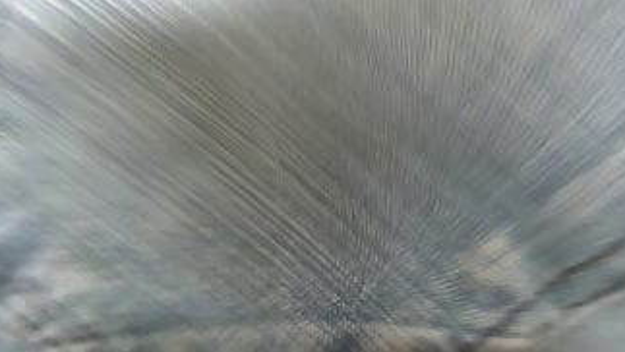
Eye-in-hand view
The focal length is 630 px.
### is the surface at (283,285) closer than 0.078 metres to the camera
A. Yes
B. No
B

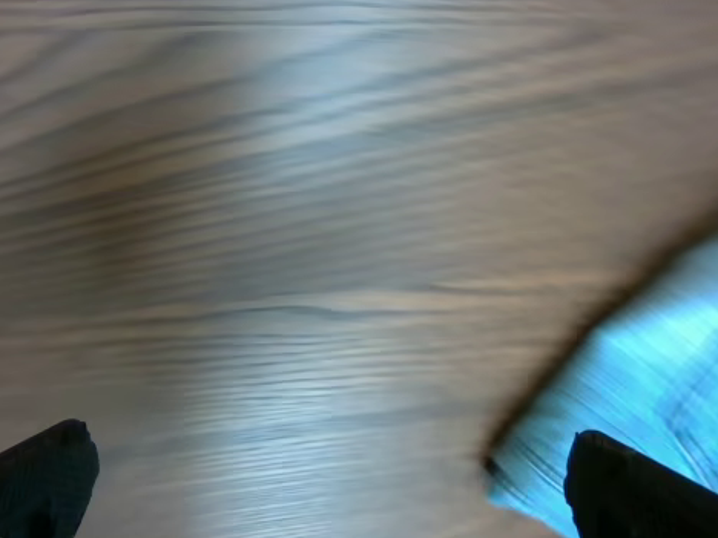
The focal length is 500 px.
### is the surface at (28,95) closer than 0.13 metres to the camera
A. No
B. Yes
A

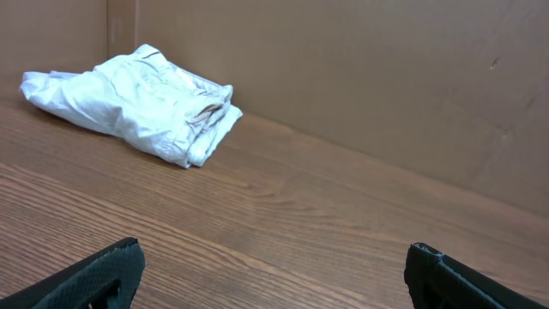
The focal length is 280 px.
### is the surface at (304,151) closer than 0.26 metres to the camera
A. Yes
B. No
B

